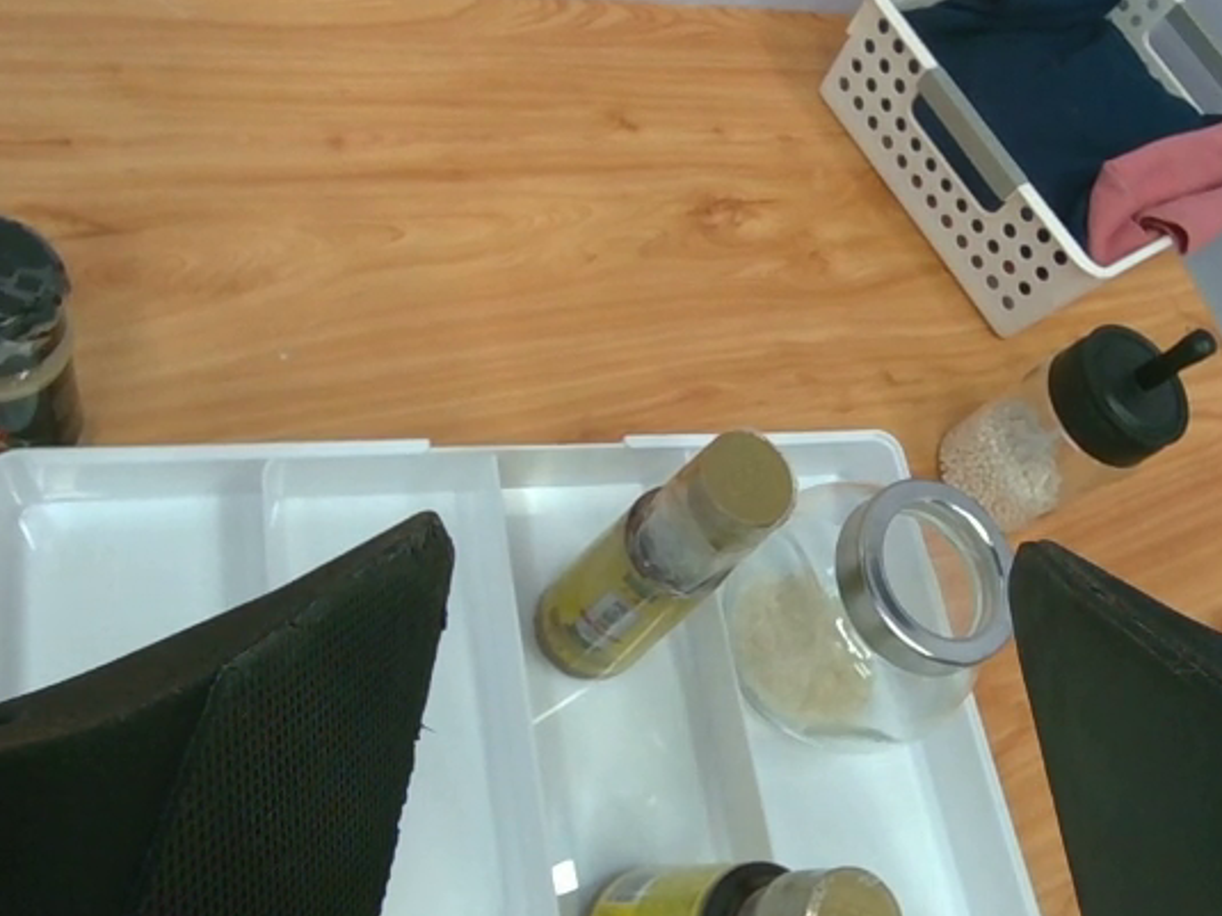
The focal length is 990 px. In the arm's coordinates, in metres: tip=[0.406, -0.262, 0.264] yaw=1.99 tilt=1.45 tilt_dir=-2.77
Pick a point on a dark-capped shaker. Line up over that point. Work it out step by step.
Dark-capped shaker: pixel (1086, 416)
Where the gripper would land: (452, 822)
Offset right in the image ≈ 0.226 m
Offset up in the image ≈ 0.172 m
Image right, in the arm's axes = (cos(yaw), sin(yaw)) = (cos(1.99), sin(1.99)) = (-0.407, 0.913)
Image up, in the arm's axes = (-sin(yaw), cos(yaw)) = (-0.913, -0.407)
Move = offset right * image right + offset up * image up = 0.226 * (-0.407, 0.913) + 0.172 * (-0.913, -0.407) = (-0.249, 0.136) m
New position = tip + move = (0.406, -0.262) + (-0.249, 0.136) = (0.157, -0.126) m
Length of the move = sqrt((-0.249)^2 + 0.136^2) = 0.284 m
Lined up before the move (within 0.02 m)? 0.284 >= 0.02, so no
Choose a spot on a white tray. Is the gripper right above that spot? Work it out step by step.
White tray: pixel (211, 496)
Where the gripper would land: (452, 822)
Offset right in the image ≈ -0.104 m
Offset up in the image ≈ 0.099 m
Image right, in the arm's axes = (cos(yaw), sin(yaw)) = (cos(1.99), sin(1.99)) = (-0.407, 0.913)
Image up, in the arm's axes = (-sin(yaw), cos(yaw)) = (-0.913, -0.407)
Move = offset right * image right + offset up * image up = -0.104 * (-0.407, 0.913) + 0.099 * (-0.913, -0.407) = (-0.048, -0.135) m
New position = tip + move = (0.406, -0.262) + (-0.048, -0.135) = (0.358, -0.397) m
Length of the move = sqrt((-0.048)^2 + (-0.135)^2) = 0.143 m
Lined up (within 0.02 m)? 0.143 >= 0.02, so no
